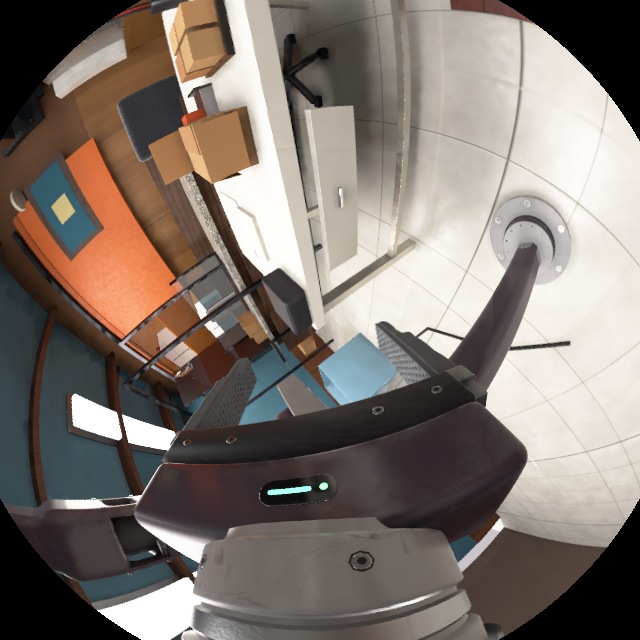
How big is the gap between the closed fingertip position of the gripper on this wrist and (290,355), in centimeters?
396.5

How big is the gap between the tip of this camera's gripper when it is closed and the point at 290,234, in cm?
46.8

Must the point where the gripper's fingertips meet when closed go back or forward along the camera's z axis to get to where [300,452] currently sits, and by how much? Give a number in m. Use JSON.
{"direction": "back", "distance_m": 0.129}

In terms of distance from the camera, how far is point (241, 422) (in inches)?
134.46

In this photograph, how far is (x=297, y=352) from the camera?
4057 millimetres

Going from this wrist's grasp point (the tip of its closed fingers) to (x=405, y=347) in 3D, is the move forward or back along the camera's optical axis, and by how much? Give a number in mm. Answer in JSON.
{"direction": "back", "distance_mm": 61}

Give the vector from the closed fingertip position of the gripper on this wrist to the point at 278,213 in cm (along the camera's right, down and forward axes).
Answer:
(-10.6, -31.6, 35.8)

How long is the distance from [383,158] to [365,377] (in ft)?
6.33

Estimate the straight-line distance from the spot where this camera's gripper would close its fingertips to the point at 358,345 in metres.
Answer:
2.27

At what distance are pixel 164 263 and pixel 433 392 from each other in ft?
9.72

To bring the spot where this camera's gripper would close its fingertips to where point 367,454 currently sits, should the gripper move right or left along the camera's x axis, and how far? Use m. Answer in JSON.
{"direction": "right", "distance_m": 0.017}

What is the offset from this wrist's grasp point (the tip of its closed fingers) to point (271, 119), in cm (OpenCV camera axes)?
(-8.9, -42.1, 11.5)

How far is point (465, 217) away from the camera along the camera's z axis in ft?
2.48

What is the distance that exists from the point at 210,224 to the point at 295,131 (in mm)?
921

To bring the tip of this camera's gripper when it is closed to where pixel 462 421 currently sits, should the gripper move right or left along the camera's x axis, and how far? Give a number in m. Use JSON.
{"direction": "right", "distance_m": 0.043}

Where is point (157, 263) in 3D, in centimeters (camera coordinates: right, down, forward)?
(-196.9, -68.5, 211.2)

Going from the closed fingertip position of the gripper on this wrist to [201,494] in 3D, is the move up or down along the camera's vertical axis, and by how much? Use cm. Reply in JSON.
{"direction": "down", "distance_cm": 1.9}

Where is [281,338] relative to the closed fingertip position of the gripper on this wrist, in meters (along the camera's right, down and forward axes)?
(-0.493, 0.211, 2.638)

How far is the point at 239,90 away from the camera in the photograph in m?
0.27

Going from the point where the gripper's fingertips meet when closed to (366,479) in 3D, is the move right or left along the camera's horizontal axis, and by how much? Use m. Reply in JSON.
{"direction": "right", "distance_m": 0.016}
